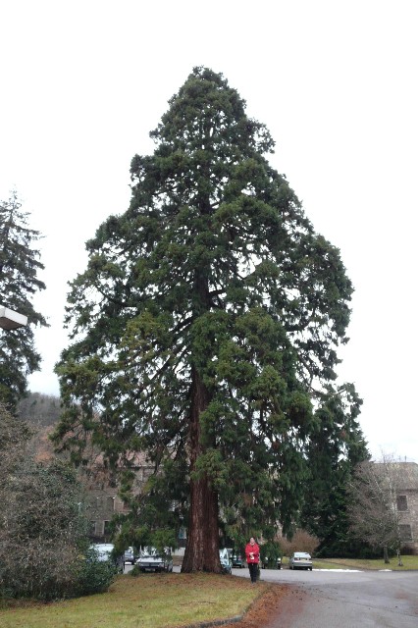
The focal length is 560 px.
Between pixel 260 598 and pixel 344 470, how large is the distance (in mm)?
5682

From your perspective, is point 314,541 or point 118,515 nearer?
point 118,515

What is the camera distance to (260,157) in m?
20.1

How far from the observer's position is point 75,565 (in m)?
12.8

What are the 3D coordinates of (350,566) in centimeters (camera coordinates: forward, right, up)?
(3966, 1005, -1791)

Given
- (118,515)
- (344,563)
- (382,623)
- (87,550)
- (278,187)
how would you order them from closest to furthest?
(382,623), (87,550), (118,515), (278,187), (344,563)

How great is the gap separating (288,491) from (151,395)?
186 inches

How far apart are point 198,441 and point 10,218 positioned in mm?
17349

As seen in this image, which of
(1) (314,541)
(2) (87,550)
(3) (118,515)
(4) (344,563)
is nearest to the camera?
(2) (87,550)

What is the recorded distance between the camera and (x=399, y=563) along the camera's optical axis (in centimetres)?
3975

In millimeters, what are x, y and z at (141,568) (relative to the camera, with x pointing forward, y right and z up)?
(26500, -3184, -12062)

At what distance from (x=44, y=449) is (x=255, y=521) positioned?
70.2 feet

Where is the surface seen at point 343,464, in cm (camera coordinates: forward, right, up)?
(1747, 421, -470)

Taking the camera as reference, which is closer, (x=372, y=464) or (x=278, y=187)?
(x=278, y=187)

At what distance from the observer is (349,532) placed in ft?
145

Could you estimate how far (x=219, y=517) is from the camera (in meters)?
17.1

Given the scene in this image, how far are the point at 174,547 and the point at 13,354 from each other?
14307 millimetres

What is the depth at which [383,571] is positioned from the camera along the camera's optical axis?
3434cm

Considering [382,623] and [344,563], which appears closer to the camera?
[382,623]

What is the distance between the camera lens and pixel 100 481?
1800 centimetres

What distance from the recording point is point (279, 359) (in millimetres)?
15250

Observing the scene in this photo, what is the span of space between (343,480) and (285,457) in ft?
12.7

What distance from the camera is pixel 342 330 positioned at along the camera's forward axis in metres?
18.5
